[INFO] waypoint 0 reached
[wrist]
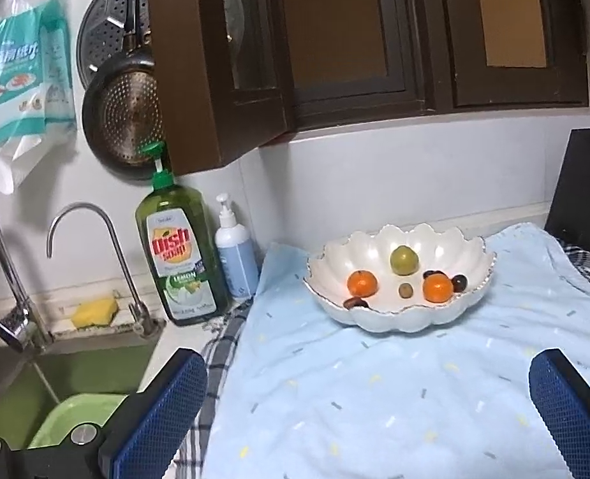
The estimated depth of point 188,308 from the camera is 625 millimeters.
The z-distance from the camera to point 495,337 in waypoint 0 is 447 millimeters.
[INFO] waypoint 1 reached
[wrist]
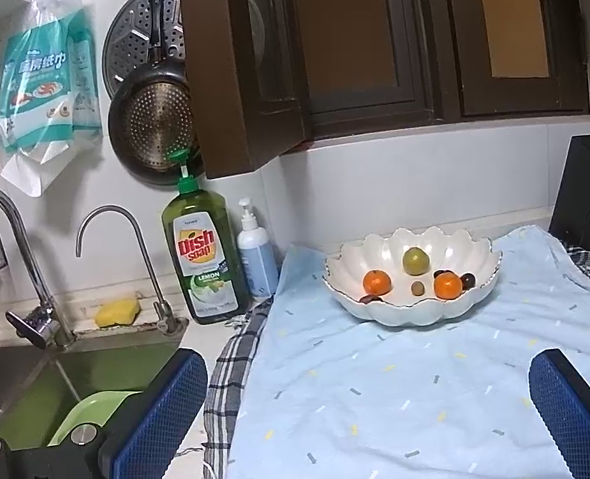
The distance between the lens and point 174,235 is 620 millimeters.
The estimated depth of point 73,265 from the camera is 773 millimeters.
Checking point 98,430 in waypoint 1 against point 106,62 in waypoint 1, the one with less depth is point 98,430 in waypoint 1.
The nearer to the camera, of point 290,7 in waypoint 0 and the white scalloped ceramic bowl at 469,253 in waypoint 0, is the white scalloped ceramic bowl at 469,253 in waypoint 0.
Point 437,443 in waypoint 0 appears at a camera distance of 324 millimeters.
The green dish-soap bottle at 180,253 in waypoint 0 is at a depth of 593 millimeters.
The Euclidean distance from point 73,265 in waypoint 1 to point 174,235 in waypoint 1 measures 343 millimeters.
